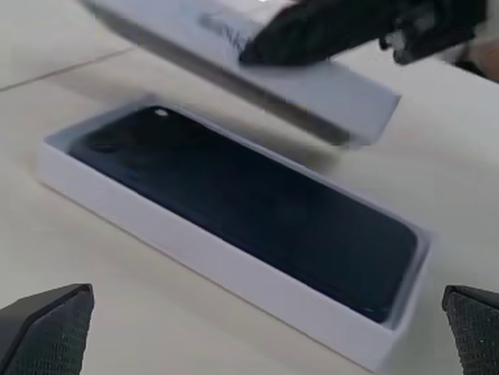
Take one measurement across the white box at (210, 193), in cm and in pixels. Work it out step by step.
Actual span ≈ 17.0 cm
Opposite edges: (84, 122), (413, 309)
Apparent span = √((413 - 84)² + (309 - 122)²) = 378 px
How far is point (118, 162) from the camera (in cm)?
22.9
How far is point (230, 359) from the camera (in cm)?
19.2
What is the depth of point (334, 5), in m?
0.218
